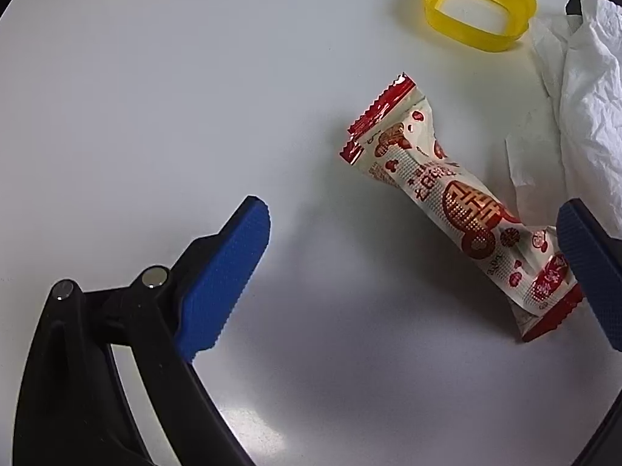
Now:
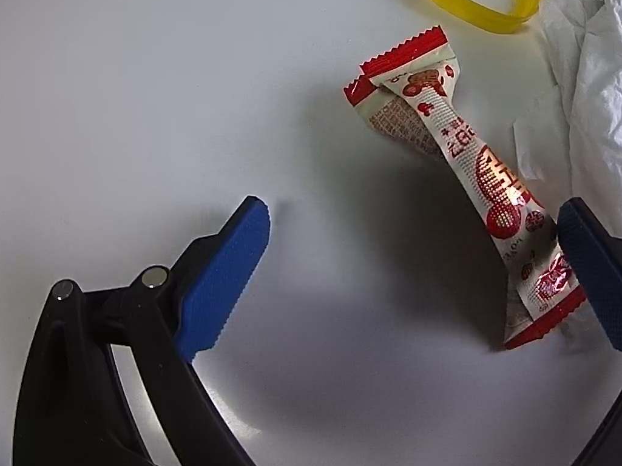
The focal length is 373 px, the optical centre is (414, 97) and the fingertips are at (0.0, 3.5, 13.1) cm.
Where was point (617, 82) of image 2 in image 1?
[596, 90]
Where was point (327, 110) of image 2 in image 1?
[327, 142]
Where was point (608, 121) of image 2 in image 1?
[589, 125]
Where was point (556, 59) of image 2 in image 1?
[547, 73]
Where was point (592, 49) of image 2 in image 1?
[574, 62]
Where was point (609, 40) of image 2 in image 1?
[588, 54]
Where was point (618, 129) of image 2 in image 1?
[599, 131]
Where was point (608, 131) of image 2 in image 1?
[590, 134]
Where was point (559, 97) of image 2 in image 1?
[551, 108]
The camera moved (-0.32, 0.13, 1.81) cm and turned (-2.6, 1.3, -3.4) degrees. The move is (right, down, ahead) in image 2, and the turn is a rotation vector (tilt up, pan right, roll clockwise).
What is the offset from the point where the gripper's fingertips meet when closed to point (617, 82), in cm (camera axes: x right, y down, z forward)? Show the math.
Match in image 1: (596, 90)
Lens distortion: too large to triangulate
Depth by eye ≈ 13.5 cm
Right of the camera ≈ 8.2 cm
Down from the camera ≈ -0.6 cm
Offset = (right, down, depth) − fingertips = (8.2, -0.6, 13.5) − (0.0, 3.5, 13.1) = (8.2, -4.1, 0.4) cm
Between the fingers? no
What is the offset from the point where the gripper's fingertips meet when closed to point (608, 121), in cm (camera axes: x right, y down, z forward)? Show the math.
Match in image 1: (589, 125)
Lens distortion: too large to triangulate
Depth by eye ≈ 12.9 cm
Right of the camera ≈ 7.4 cm
Down from the camera ≈ 0.9 cm
Offset = (right, down, depth) − fingertips = (7.4, 0.9, 12.9) − (0.0, 3.5, 13.1) = (7.4, -2.6, -0.2) cm
Between the fingers? no
